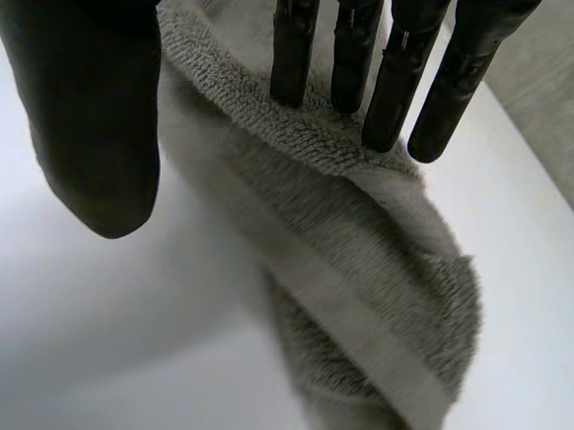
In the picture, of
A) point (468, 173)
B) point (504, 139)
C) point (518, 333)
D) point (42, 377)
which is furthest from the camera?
point (504, 139)

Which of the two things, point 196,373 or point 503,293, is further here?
point 503,293

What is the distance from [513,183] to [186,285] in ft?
1.529

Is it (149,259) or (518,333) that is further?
(518,333)

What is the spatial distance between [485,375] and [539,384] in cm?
7.1

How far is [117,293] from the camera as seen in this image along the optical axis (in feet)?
0.628

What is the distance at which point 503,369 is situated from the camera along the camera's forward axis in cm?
32.2

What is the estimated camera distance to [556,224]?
513 mm

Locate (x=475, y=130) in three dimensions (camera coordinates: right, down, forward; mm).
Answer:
(256, -114, 520)

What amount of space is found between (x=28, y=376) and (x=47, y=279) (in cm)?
4.1

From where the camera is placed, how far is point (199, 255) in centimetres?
21.7

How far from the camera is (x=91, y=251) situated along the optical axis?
19.3cm

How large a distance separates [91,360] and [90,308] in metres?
0.023

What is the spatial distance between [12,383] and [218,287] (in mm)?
97

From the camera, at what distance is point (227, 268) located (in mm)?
221

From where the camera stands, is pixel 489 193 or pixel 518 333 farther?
pixel 489 193

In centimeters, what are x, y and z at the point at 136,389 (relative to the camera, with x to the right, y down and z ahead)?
(-6.9, 8.0, 17.9)

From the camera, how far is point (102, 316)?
0.185 metres

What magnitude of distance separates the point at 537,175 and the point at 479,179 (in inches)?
6.87

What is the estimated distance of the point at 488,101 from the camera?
60.6cm

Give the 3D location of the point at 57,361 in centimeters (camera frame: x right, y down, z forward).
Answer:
(-10.0, 6.4, 17.0)

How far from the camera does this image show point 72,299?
182mm

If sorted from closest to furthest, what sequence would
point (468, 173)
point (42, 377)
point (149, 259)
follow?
point (42, 377), point (149, 259), point (468, 173)
